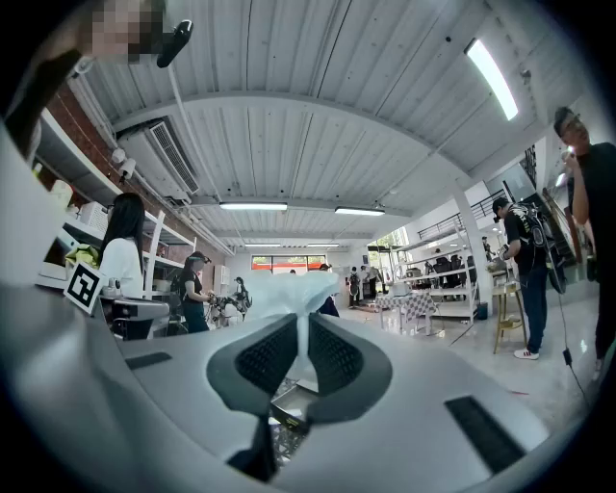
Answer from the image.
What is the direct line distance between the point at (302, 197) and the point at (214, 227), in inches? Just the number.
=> 116.7
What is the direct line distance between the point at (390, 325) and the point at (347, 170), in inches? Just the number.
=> 131.0
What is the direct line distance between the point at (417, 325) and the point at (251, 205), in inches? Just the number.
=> 155.9
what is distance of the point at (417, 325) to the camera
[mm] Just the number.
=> 2287
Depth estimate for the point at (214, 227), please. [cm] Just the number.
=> 397.7
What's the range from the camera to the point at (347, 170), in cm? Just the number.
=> 222.4
